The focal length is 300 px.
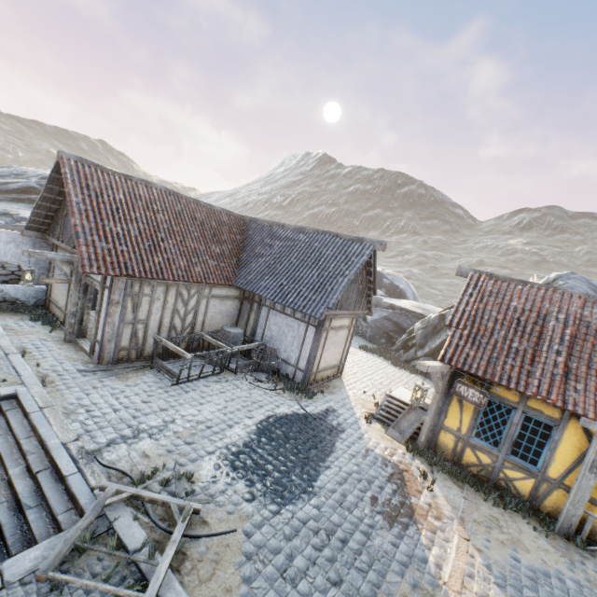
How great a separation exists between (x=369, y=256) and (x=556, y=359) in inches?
259

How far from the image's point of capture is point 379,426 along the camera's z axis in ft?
32.8

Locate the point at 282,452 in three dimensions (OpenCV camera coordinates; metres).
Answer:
(-0.41, 3.85, 7.45)

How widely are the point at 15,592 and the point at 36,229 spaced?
1170 centimetres

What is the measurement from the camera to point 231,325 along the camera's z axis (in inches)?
513

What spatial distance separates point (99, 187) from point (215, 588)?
35.3ft

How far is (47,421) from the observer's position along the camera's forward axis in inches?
254

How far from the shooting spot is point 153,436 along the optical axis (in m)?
6.87

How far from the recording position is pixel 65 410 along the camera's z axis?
6941 mm

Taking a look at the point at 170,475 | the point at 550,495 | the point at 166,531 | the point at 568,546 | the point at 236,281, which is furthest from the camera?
the point at 236,281

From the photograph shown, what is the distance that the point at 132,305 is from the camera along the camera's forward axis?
9.34 m

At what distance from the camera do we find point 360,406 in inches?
439

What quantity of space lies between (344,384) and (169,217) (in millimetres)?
9743

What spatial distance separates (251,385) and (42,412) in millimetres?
5578

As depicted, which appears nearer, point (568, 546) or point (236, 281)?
point (568, 546)

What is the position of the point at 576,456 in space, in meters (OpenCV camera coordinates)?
(6.68, 3.81, 7.19)

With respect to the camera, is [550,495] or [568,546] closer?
[568,546]

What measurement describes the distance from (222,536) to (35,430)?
4.57 metres

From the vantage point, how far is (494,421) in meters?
8.12

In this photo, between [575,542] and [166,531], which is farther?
[575,542]

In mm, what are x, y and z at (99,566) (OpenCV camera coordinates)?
(-2778, 3741, 4164)

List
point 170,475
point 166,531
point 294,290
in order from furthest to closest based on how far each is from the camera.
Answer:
point 294,290
point 170,475
point 166,531

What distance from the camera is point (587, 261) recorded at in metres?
75.2
